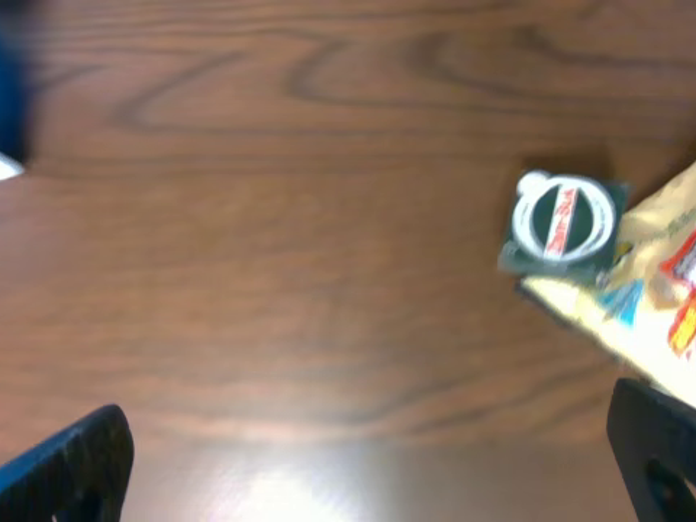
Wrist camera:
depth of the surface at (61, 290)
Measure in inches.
~14.2 inches.
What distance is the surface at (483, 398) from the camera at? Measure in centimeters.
~32.2 centimeters.
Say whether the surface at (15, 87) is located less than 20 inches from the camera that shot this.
Yes.
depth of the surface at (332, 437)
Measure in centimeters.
~33.2 centimeters.
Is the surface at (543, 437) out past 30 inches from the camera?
No.
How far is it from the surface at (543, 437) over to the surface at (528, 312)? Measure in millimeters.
~85 millimeters.
